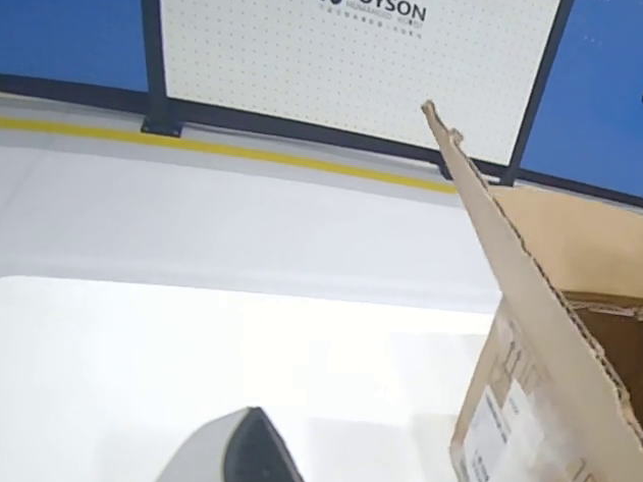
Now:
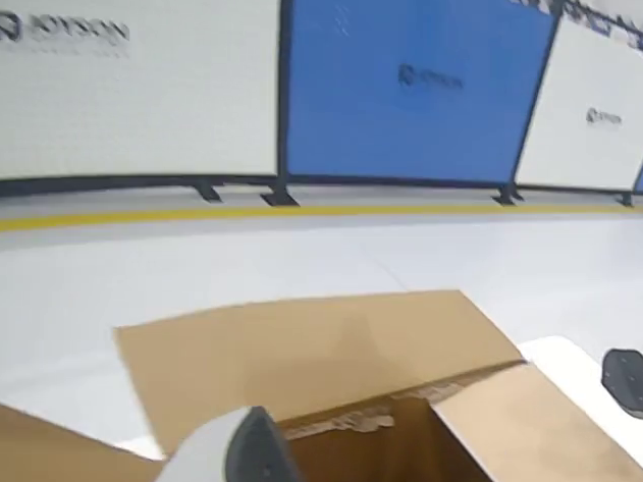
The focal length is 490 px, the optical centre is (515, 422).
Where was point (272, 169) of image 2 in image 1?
[508, 162]
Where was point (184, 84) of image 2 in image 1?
[455, 72]
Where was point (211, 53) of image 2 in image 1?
[484, 48]
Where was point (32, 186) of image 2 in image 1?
[312, 137]
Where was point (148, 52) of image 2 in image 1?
[438, 36]
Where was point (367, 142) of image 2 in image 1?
[594, 151]
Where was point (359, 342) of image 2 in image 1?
out of view
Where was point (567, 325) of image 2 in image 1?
out of view
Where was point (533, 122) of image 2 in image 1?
out of view
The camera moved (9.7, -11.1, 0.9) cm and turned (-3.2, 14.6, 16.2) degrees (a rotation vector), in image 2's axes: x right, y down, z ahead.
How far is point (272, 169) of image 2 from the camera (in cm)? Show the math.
In image 1: (508, 162)
Lens distortion: too large to triangulate
Depth ≈ 216.6 cm
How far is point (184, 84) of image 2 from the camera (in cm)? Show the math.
In image 1: (455, 72)
Lens distortion: too large to triangulate
Depth ≈ 175.3 cm
